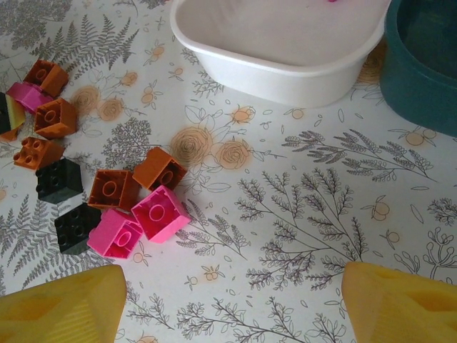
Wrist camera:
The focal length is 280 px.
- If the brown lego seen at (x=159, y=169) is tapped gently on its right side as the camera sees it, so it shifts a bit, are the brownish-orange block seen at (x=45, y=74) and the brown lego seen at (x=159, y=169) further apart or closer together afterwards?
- closer together
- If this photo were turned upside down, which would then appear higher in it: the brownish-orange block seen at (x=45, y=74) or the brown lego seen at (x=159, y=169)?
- the brown lego
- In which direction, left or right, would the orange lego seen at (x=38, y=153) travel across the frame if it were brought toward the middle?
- right
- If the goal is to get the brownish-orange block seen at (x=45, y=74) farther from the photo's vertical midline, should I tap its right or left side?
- right
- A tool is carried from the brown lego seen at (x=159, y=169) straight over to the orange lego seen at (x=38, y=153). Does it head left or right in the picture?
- left
